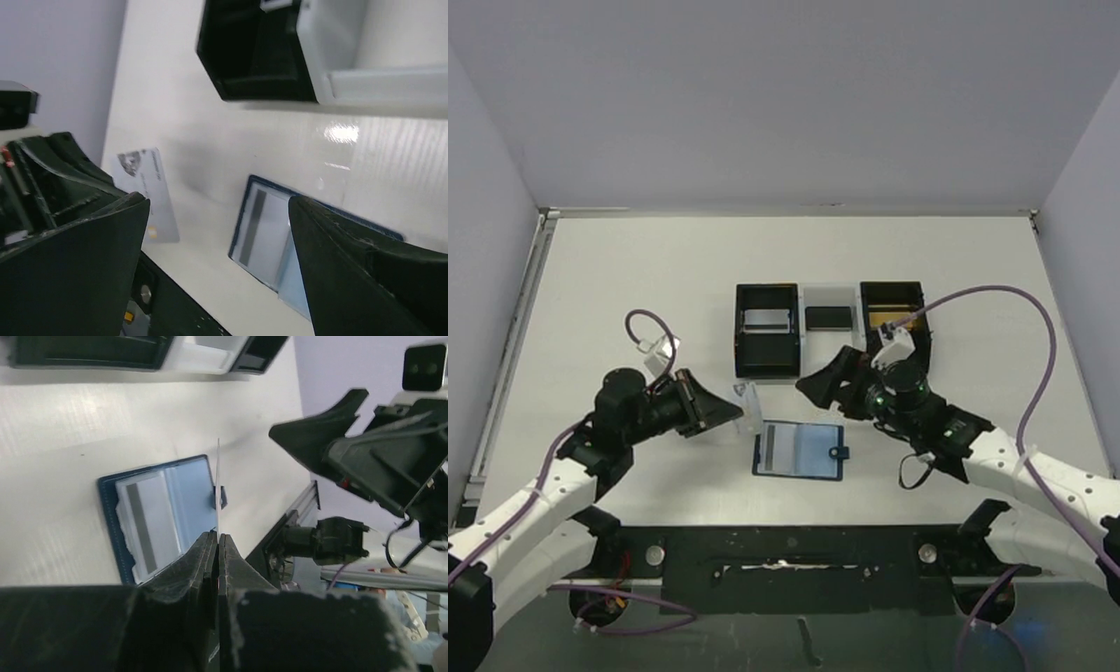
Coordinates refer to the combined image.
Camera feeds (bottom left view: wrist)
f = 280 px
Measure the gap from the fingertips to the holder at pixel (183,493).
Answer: 6.4 in
